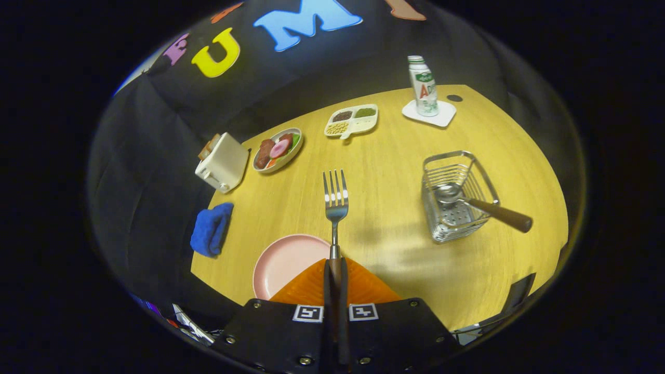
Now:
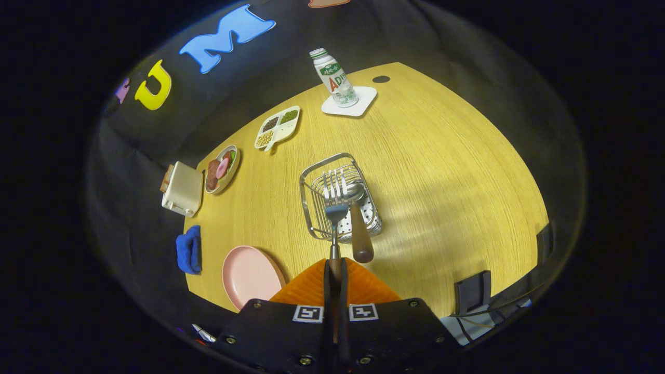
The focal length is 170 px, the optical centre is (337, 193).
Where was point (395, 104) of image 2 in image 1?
[472, 123]
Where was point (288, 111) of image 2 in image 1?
[362, 108]
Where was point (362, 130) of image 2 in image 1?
[447, 139]
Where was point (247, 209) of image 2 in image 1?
[307, 194]
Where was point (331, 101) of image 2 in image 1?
[412, 107]
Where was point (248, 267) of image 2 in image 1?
[296, 259]
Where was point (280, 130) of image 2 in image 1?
[355, 123]
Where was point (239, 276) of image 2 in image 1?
[278, 268]
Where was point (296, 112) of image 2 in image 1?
[373, 110]
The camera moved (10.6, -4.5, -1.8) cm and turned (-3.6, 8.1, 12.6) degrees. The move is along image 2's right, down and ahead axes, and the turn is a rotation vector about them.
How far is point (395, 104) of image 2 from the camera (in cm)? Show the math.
Same point in image 1: (472, 123)
Lens distortion: too large to triangulate
Depth ≈ 32.7 cm
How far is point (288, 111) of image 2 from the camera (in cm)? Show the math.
Same point in image 1: (362, 108)
Lens distortion: too large to triangulate
Depth ≈ 49.1 cm
